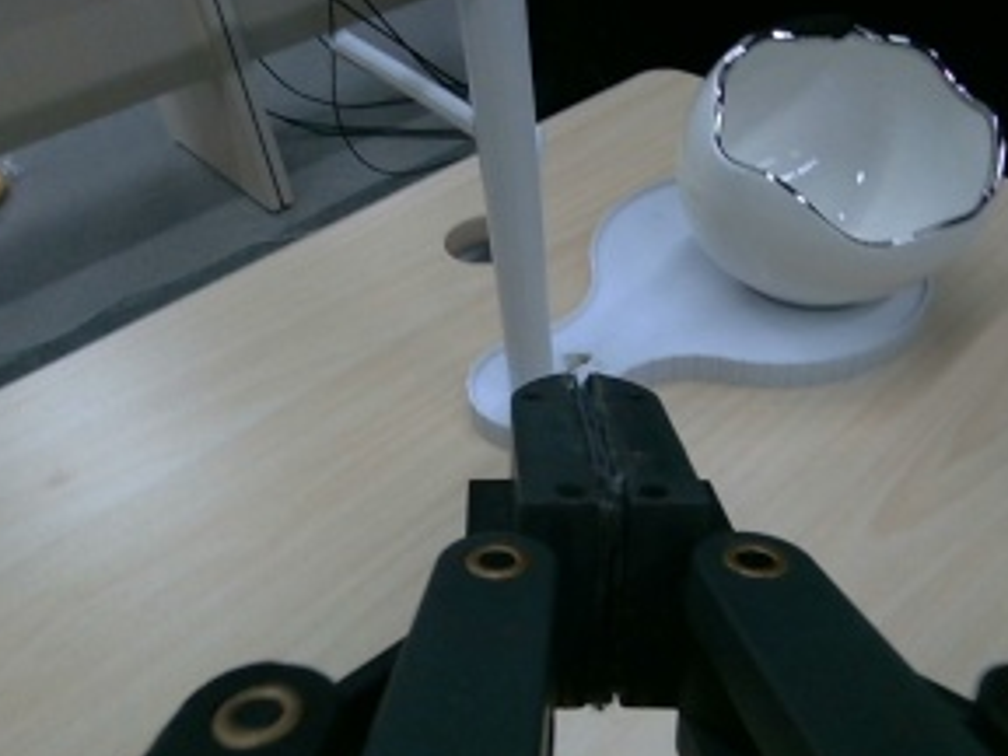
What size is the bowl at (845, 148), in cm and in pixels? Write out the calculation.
True span ≈ 12.8 cm
Edges: (693, 103), (978, 230)
Span in pixels = √((978 - 693)² + (230 - 103)²) = 312 px
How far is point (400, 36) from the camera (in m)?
1.89
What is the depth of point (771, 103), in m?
0.36
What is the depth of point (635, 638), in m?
0.08
